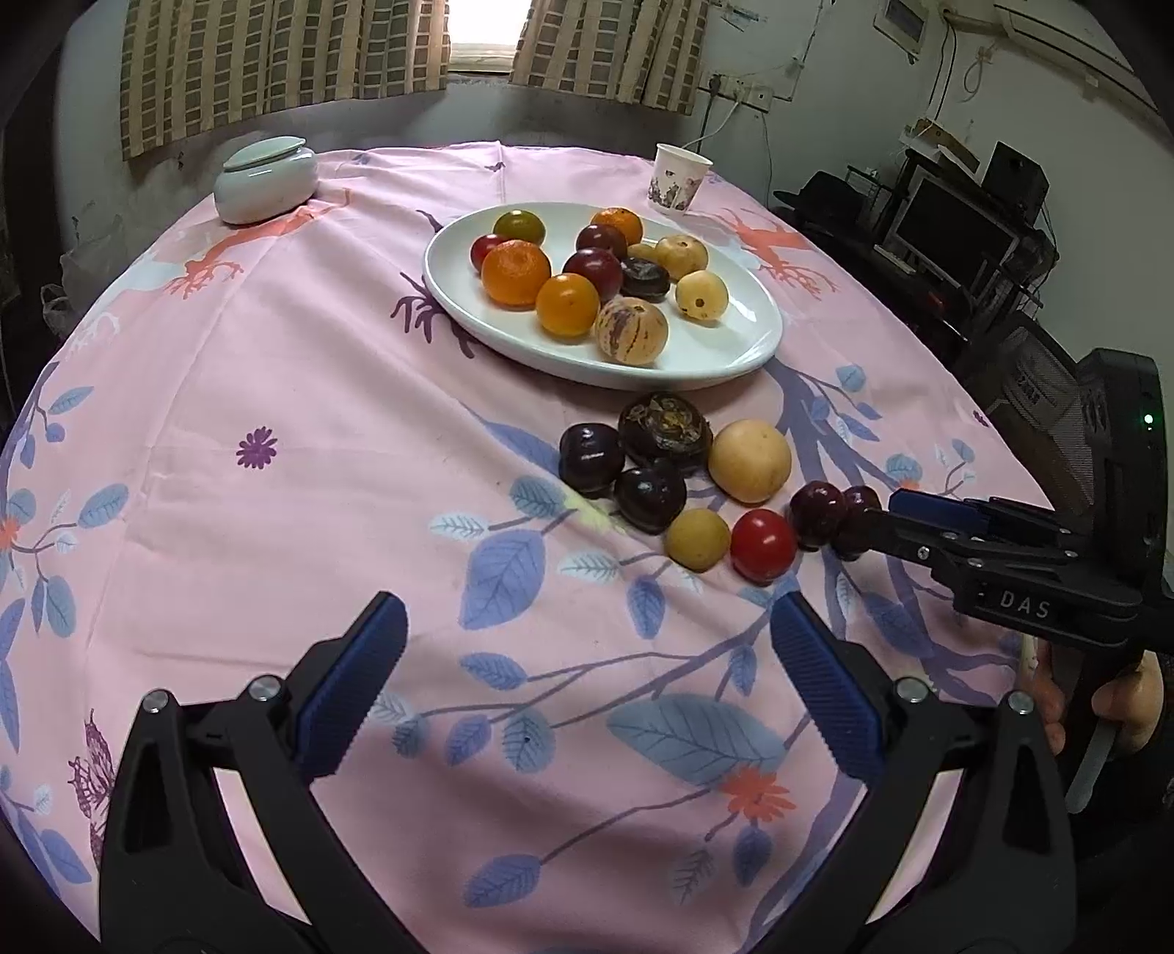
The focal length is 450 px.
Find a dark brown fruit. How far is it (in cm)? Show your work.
Location: (662, 425)
Endpoints: (619, 421), (712, 441)
Apparent span = √((712 − 619)² + (441 − 421)²) = 95 px
Actual span ≈ 4.7 cm
Depth = focal length × actual span ÷ apparent span = 450 × 4.7 ÷ 95 = 22.3 cm
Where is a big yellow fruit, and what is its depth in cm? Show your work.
Location: (748, 455)
Endpoints: (720, 431), (779, 489)
Apparent span = √((779 − 720)² + (489 − 431)²) = 83 px
Actual span ≈ 4.1 cm
Depth = focal length × actual span ÷ apparent span = 450 × 4.1 ÷ 83 = 22.2 cm
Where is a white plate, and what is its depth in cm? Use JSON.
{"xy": [703, 356], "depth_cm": 28.6}
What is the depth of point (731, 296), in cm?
34.0
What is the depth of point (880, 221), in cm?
118.9
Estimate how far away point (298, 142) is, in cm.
34.8
